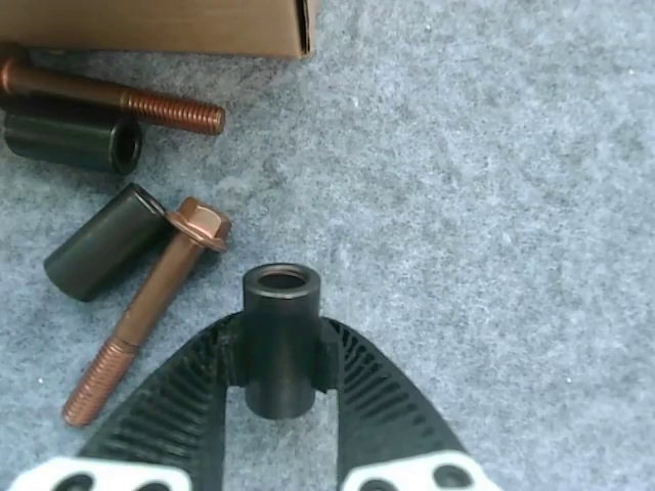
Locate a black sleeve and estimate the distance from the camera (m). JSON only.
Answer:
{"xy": [278, 306], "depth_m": 0.104}

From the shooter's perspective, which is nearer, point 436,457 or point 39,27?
point 436,457

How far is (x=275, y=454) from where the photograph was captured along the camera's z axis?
0.14 metres

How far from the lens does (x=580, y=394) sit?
0.14 m

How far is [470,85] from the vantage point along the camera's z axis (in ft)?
0.47

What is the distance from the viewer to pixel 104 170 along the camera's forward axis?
0.455ft

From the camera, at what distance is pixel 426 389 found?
0.453 feet

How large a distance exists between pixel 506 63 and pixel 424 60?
0.03m

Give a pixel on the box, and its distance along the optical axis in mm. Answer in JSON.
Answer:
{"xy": [154, 25], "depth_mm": 130}

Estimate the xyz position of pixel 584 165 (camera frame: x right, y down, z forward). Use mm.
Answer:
(76, -25, 141)

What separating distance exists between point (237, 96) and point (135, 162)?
38 mm

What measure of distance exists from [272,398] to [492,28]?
12.8cm

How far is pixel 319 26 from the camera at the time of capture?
0.488 ft

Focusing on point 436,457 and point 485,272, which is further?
point 485,272

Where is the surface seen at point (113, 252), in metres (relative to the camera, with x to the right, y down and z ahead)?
(-0.064, 0.002, 0.133)

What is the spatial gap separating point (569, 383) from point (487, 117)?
0.274ft

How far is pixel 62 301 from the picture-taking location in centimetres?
14.6

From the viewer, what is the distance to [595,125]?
0.465 ft
